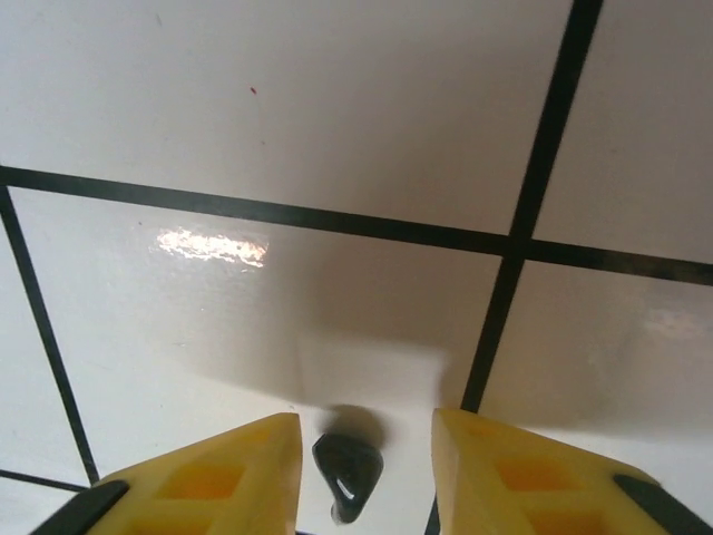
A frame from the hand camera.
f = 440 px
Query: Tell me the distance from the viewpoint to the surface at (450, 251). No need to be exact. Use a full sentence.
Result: The image puts the surface at (450, 251) at a depth of 8 centimeters.
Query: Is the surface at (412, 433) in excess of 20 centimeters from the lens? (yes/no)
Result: no
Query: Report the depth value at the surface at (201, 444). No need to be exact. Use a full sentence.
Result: As far as I can tell, the surface at (201, 444) is 8 centimeters from the camera.
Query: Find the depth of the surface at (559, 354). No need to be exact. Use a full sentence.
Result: The distance from the camera to the surface at (559, 354) is 9 centimeters.
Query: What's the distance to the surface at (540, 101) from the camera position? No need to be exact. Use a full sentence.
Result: The depth of the surface at (540, 101) is 6 centimeters.
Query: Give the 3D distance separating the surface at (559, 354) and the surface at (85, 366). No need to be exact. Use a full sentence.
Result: The distance of the surface at (559, 354) from the surface at (85, 366) is about 11 centimeters.
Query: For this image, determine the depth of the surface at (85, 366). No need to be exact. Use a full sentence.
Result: The camera is separated from the surface at (85, 366) by 11 centimeters.
